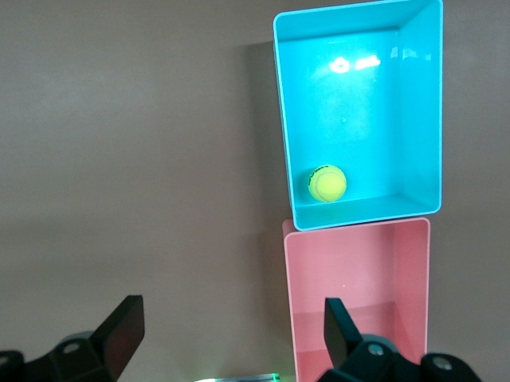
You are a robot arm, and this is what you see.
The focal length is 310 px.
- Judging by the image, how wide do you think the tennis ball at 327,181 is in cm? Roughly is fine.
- 6 centimetres
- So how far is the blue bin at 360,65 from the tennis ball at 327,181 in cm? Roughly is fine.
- 21 centimetres
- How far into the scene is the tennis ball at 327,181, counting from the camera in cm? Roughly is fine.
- 51 centimetres
